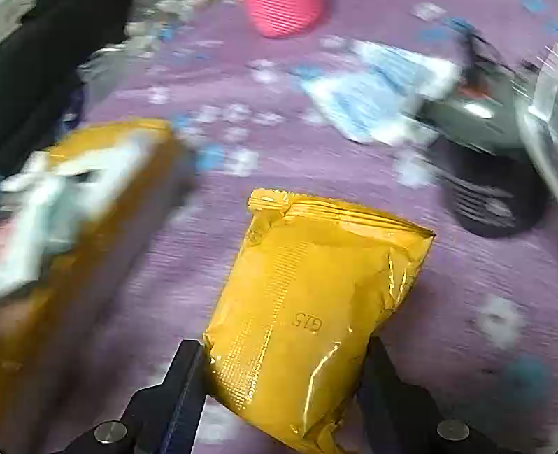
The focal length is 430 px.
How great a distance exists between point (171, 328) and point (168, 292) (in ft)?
0.083

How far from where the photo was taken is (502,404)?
13.5cm

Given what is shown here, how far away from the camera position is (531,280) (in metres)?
0.163

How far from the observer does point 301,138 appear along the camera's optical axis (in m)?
0.286

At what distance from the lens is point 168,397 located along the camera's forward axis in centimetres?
8.9

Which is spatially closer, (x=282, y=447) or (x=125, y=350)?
(x=282, y=447)

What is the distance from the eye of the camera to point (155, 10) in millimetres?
1198

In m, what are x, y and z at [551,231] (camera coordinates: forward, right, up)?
(0.173, 0.127, -0.001)

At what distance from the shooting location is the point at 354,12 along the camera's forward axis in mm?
396

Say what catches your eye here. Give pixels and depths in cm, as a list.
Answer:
- yellow tray [105, 250]: 23.7 cm
- yellow snack bag [315, 313]: 11.1 cm
- blue-white pouch [378, 96]: 25.7 cm

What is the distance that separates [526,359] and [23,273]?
0.770ft

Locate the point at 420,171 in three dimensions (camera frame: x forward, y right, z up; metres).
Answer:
(0.225, 0.077, 0.031)

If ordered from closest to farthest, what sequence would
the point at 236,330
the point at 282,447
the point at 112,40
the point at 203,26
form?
the point at 236,330 → the point at 282,447 → the point at 203,26 → the point at 112,40

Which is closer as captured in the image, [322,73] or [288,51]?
[322,73]

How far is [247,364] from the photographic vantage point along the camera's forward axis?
0.107 metres

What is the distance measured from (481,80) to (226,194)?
168 mm

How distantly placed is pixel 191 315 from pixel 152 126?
14.3 centimetres

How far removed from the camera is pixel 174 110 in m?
0.380
